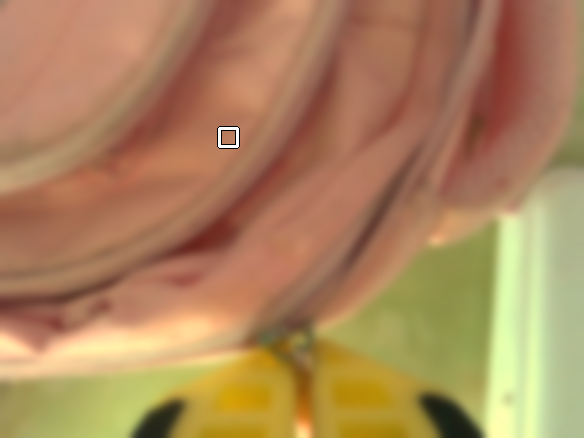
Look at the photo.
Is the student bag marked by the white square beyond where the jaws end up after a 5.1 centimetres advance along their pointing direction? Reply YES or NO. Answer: NO
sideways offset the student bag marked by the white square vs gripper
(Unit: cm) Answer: 2.1 centimetres to the left
